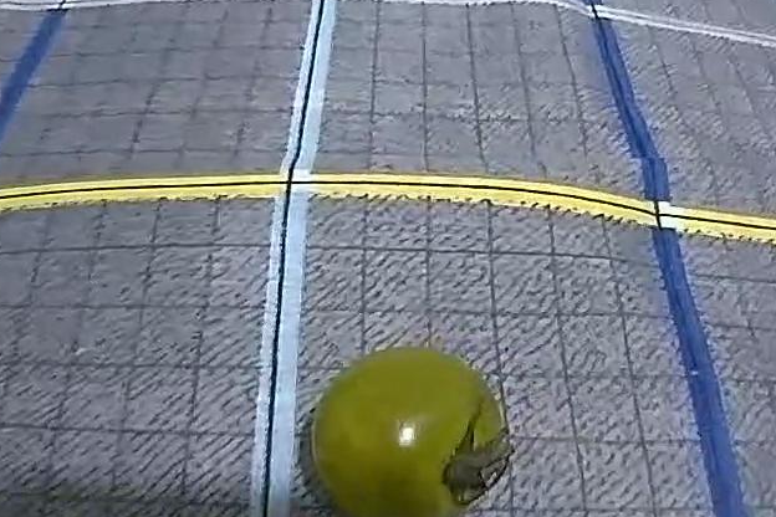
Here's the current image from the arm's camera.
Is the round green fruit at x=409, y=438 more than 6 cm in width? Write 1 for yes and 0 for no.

0

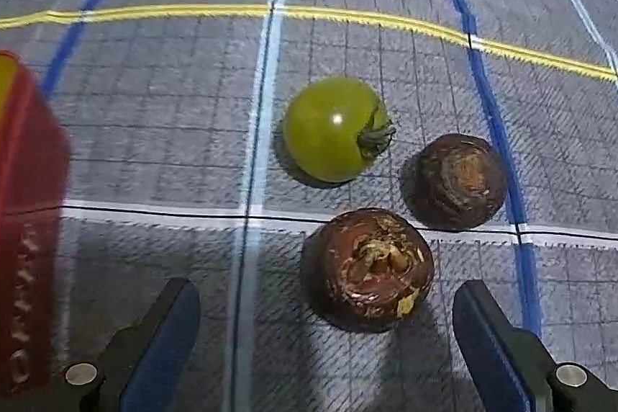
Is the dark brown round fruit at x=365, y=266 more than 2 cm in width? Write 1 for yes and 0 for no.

1

